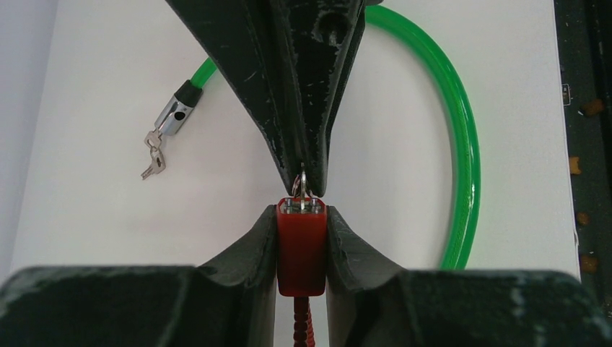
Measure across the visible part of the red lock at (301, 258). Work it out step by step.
True size ~ 3.4 cm
Endpoints: (301, 202), (301, 296)
Size in the image = 296 - 202 = 94 px
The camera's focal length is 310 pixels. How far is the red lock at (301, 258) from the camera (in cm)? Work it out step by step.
Depth = focal length * true size / size in the image = 310 * 3.4 / 94 = 11.2 cm
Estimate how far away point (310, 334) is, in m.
0.123
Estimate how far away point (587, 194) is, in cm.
16.1
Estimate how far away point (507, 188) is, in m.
0.166
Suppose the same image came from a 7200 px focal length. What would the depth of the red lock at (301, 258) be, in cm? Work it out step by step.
Depth = focal length * true size / size in the image = 7200 * 3.4 / 94 = 260.4 cm
